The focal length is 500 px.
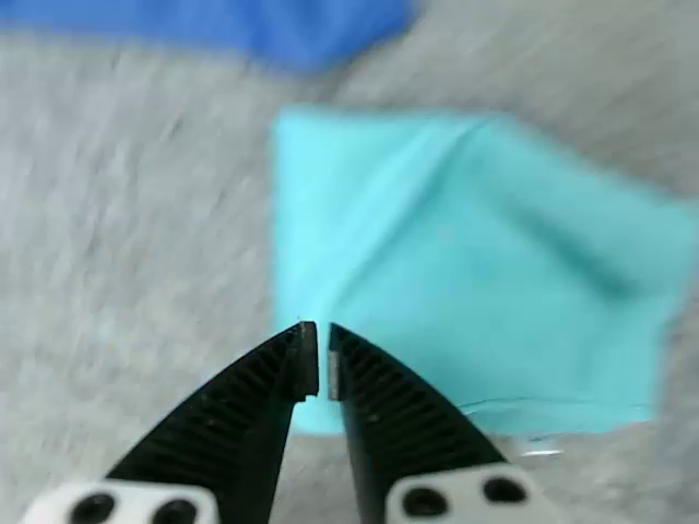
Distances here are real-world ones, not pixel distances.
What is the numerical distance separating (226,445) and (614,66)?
205 mm

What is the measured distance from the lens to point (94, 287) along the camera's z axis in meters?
0.23

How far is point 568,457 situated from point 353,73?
0.22m

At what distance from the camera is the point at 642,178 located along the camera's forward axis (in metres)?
0.21

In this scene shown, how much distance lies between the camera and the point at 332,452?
260 millimetres

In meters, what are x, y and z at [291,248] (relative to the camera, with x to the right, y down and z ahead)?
(-0.020, -0.004, 0.220)

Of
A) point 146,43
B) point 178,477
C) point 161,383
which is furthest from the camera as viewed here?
point 161,383

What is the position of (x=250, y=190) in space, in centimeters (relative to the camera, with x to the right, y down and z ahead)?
(-3.7, -2.9, 21.4)

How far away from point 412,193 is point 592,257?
86mm

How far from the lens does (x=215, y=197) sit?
0.705 ft

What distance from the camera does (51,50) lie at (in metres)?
0.20

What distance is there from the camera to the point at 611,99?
0.20 m

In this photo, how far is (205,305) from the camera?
9.10 inches

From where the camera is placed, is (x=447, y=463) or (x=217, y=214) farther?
(x=217, y=214)

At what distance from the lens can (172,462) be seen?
0.273 feet

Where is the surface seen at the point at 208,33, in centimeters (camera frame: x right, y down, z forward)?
(-5.0, -8.7, 19.3)

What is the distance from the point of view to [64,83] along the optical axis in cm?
20.0

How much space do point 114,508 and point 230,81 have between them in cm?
16.7

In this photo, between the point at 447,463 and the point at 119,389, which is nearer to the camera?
the point at 447,463

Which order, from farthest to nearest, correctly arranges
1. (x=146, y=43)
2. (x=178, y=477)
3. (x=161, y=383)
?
(x=161, y=383)
(x=146, y=43)
(x=178, y=477)

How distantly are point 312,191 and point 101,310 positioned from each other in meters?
0.11

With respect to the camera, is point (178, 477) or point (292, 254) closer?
point (178, 477)

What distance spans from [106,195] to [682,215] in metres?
0.25
